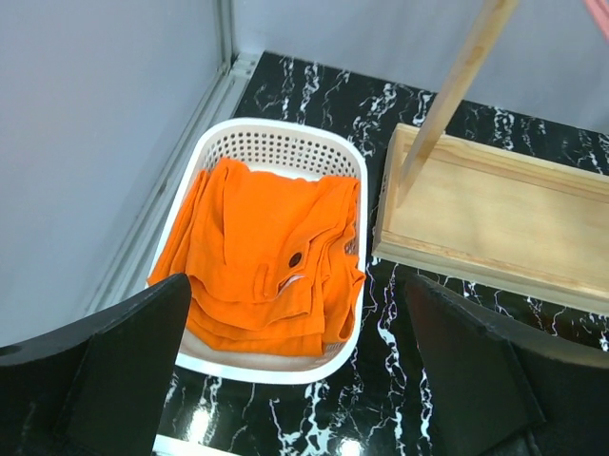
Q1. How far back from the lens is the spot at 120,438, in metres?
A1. 0.089 metres

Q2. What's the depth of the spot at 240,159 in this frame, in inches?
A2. 23.2 inches

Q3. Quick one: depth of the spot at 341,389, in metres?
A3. 0.456 metres

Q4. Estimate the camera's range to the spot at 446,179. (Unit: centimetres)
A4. 63.7 centimetres

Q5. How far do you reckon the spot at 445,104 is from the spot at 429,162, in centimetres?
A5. 24.2 centimetres

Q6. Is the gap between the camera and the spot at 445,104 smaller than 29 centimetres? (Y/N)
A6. N

